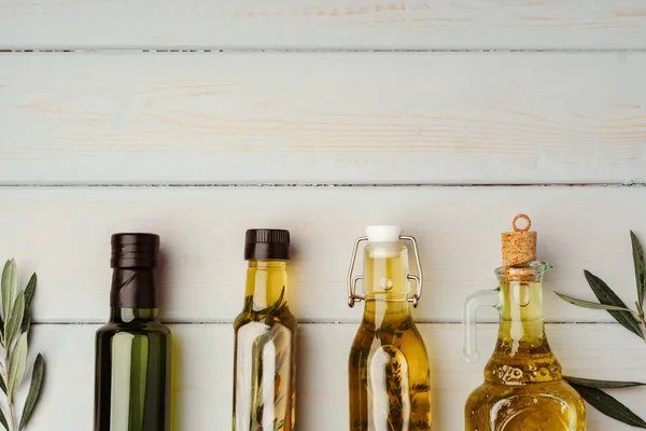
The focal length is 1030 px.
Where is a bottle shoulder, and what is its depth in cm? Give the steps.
Pixel: (525, 406)
Edges: (465, 406), (585, 407)
Apparent size = √((585 − 465)² + (407 − 406)²) = 120 px
Physical size ≈ 8.1 cm
Distance from the camera = focal length × physical size ÷ apparent size = 1030 × 8.1 ÷ 120 = 69.5 cm
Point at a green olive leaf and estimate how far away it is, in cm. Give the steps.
Pixel: (591, 304)
Edges: (555, 292), (633, 313)
Apparent size = √((633 − 555)² + (313 − 292)²) = 81 px
Physical size ≈ 5.8 cm
Distance from the camera = focal length × physical size ÷ apparent size = 1030 × 5.8 ÷ 81 = 73.8 cm
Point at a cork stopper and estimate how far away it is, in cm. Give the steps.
Pixel: (519, 244)
Edges: (514, 265), (524, 214)
Apparent size = √((524 − 514)² + (265 − 214)²) = 52 px
Physical size ≈ 3.6 cm
Distance from the camera = focal length × physical size ÷ apparent size = 1030 × 3.6 ÷ 52 = 71.3 cm
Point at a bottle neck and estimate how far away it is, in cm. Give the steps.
Pixel: (522, 338)
Edges: (521, 281), (523, 383)
Apparent size = √((523 − 521)² + (383 − 281)²) = 102 px
Physical size ≈ 7.0 cm
Distance from the camera = focal length × physical size ÷ apparent size = 1030 × 7.0 ÷ 102 = 70.7 cm
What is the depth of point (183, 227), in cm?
76.3
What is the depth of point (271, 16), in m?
0.772
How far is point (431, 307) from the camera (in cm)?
75.6
